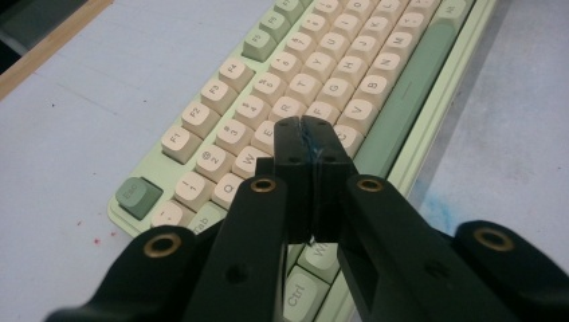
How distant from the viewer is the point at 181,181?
0.507ft

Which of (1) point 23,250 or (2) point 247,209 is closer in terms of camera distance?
(2) point 247,209

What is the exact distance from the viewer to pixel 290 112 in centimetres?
16.7

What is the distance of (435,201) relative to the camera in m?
0.154

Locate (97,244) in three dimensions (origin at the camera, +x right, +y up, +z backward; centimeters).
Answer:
(-12.3, -5.5, -19.0)

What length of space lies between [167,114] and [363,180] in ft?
0.648

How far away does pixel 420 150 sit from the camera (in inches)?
5.86

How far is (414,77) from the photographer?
16.1 centimetres

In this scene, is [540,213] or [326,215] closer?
[326,215]

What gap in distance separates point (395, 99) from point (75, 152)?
0.810 feet

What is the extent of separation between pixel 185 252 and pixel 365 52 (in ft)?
0.523

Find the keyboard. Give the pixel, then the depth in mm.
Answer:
(322,74), 176 mm

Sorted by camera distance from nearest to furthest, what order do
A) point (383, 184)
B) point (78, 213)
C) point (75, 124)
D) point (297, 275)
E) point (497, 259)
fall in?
point (497, 259), point (383, 184), point (297, 275), point (78, 213), point (75, 124)

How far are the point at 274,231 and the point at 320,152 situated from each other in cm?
3.4

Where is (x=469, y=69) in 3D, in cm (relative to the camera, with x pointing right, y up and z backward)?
(12.1, 6.1, -18.9)

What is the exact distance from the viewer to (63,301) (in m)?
0.175

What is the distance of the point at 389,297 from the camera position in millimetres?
57

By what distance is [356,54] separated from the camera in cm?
17.9
